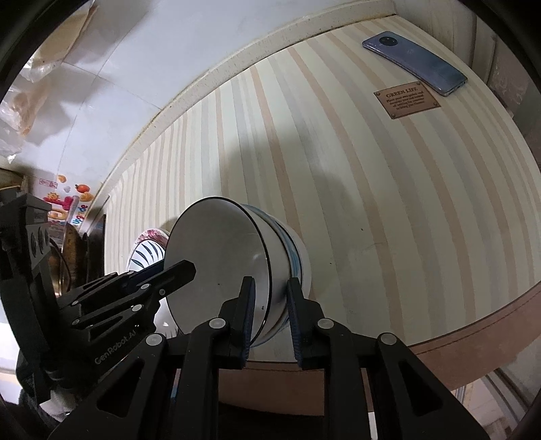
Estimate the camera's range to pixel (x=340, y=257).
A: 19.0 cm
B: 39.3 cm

A: 19.0 cm

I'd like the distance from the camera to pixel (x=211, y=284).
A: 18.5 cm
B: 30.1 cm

A: 18.5 cm

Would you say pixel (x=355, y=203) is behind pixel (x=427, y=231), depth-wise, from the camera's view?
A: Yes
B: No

A: Yes

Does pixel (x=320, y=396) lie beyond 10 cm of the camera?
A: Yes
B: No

A: Yes

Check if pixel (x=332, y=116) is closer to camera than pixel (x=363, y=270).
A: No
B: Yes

A: No

